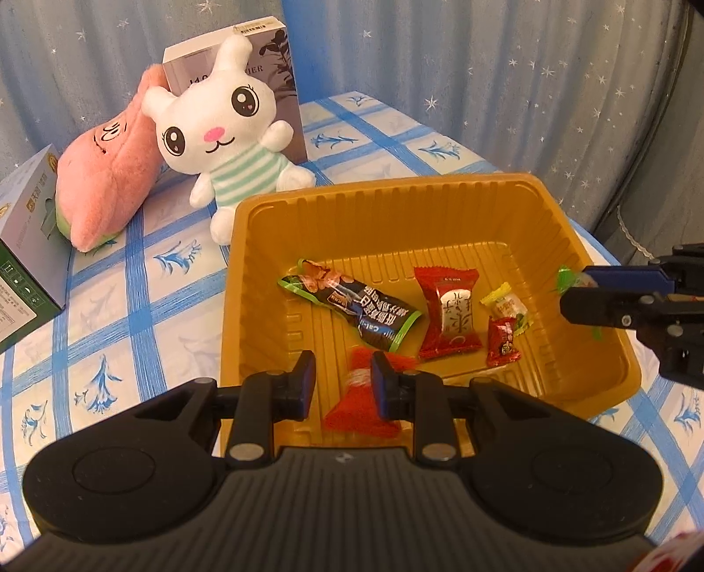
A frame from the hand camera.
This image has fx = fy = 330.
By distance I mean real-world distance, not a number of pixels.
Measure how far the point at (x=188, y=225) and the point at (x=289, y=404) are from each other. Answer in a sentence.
I'd say 31.8 centimeters.

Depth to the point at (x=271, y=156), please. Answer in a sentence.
The depth is 28.9 centimeters.

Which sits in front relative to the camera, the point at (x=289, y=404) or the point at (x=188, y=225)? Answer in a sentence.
I'd say the point at (x=289, y=404).

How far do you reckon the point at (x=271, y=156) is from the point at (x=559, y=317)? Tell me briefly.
About 29.5 centimeters apart.

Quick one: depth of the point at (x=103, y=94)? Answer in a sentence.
The camera is 40.0 centimeters from the point at (x=103, y=94).

